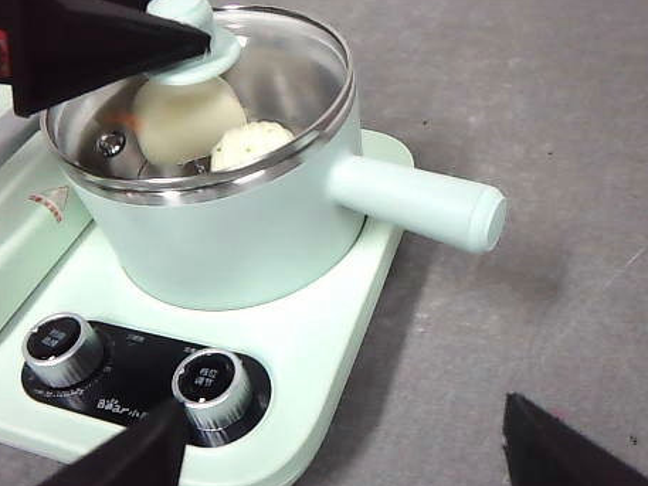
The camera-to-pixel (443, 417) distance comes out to 13.3 inches.
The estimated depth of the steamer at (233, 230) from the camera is 11.8 inches.
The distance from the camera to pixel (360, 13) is 25.9 inches.
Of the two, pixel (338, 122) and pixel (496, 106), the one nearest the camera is pixel (338, 122).
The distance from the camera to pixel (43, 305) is 14.2 inches.
